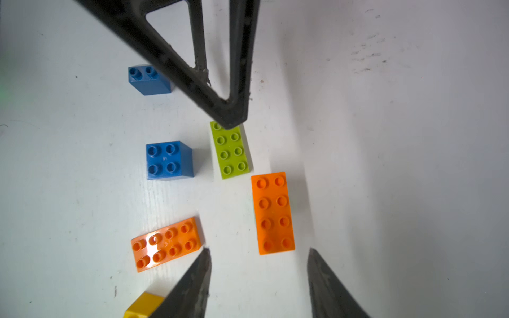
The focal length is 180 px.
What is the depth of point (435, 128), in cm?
23.5
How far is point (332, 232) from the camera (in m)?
0.21
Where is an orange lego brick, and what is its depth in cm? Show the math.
Pixel: (273, 214)
Edges: (255, 215), (290, 211)
Apparent span = sqrt((290 - 255)^2 + (215 - 211)^2) = 35 px
True span ≈ 3.2 cm
Depth = focal length * true span / apparent span = 180 * 3.2 / 35 = 16.5 cm
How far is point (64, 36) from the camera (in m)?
0.22
